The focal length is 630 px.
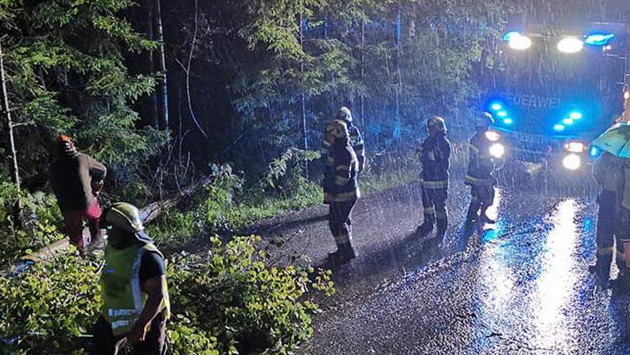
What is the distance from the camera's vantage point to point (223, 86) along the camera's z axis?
41.0 ft

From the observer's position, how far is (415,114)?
1648 centimetres

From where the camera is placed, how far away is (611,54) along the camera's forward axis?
12229mm

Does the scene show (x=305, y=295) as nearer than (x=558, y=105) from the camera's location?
Yes

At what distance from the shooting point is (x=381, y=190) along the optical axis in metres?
13.0

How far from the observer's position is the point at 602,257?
25.8ft

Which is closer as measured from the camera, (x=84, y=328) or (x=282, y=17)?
(x=84, y=328)

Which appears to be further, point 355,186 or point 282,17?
point 282,17

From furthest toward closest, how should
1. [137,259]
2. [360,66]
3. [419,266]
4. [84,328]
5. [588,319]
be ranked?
[360,66], [419,266], [588,319], [84,328], [137,259]

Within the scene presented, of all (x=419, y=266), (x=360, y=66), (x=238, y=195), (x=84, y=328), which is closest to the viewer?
(x=84, y=328)

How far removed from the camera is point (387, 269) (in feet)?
27.2

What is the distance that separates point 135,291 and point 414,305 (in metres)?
3.71

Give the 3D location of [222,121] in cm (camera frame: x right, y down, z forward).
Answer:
(-186, -112, 1268)

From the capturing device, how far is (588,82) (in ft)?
40.7

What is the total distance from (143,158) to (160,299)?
248 inches

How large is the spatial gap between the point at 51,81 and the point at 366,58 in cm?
740

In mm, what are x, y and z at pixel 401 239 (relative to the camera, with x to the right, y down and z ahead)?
(1313, 941, 9534)

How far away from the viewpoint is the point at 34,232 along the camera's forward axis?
653 cm

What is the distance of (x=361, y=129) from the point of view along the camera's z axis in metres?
15.1

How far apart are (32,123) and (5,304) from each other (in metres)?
3.55

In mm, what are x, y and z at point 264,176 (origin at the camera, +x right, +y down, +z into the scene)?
(-970, -14, 12002)

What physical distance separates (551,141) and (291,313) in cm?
849

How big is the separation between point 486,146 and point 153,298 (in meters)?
6.67
